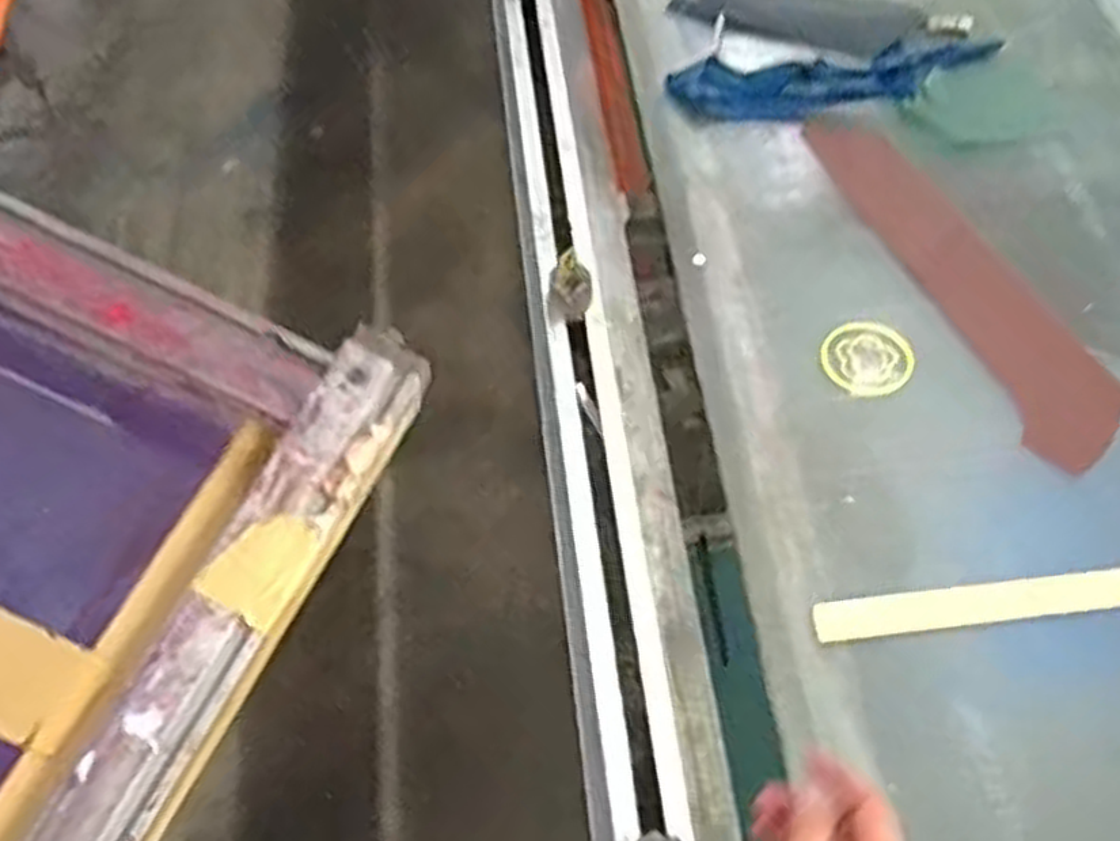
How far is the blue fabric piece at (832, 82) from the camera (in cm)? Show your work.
Edges: (666, 78), (988, 59)
True span ≈ 34.8 cm
Span in pixels = √((988 - 666)² + (78 - 59)²) = 323 px
Focal length ≈ 990 px
Depth = focal length · true span / span in pixels = 990 · 34.8 / 323 = 106.7 cm
